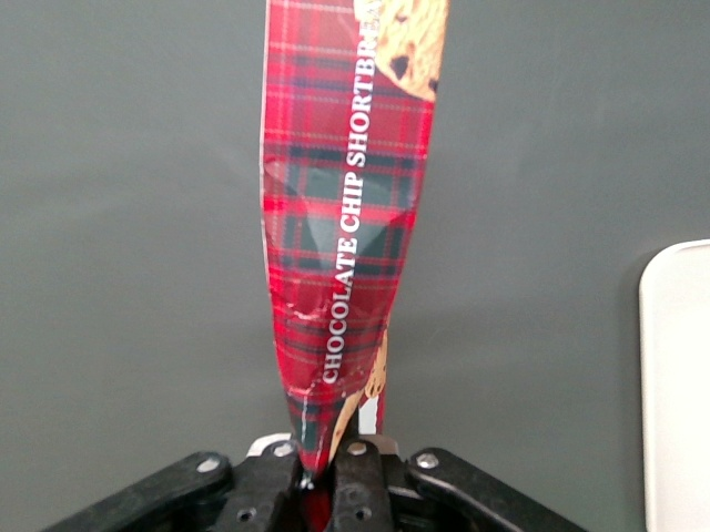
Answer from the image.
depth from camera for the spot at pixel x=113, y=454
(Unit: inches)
~12.4 in

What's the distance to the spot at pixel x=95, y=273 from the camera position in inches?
~11.6 in

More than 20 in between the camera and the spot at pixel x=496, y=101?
Nope

